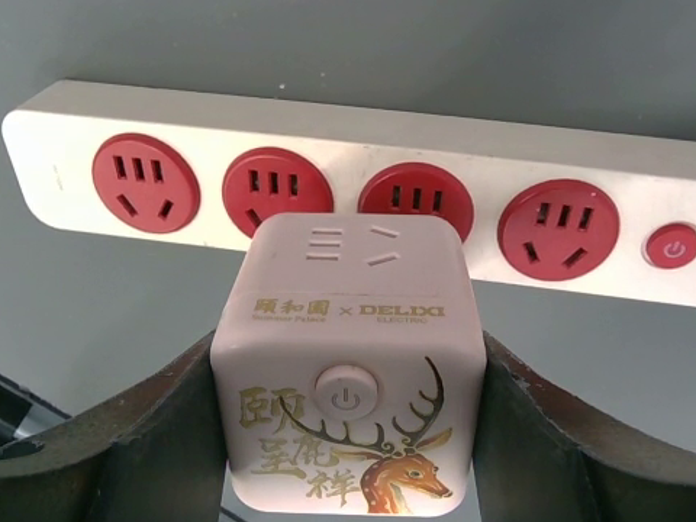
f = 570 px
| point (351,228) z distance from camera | 15.1 cm |
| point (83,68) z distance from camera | 20.2 cm |
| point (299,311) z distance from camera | 12.2 cm |
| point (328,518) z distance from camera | 35.2 cm |
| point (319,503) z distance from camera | 13.3 cm |
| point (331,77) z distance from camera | 18.9 cm |
